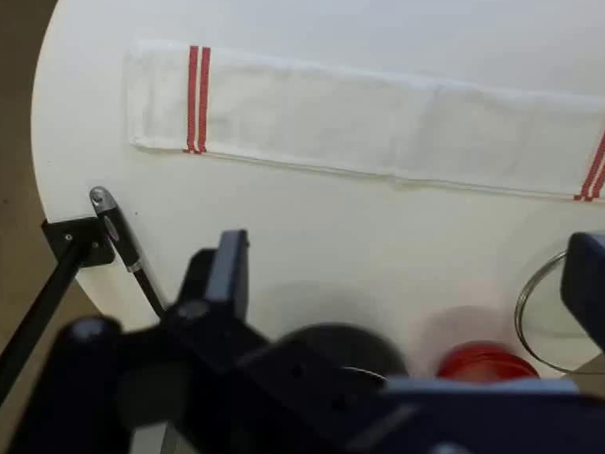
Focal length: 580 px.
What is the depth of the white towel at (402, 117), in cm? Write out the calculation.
Physical size ≈ 13.2 cm
Endpoints: (395, 177), (408, 75)
Size in the image = √((408 − 395)² + (177 − 75)²) = 103 px
Distance = focal length × physical size ÷ size in the image = 580 × 13.2 ÷ 103 = 74.3 cm
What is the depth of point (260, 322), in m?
0.871
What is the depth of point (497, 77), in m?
0.679
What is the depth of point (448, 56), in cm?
66.9
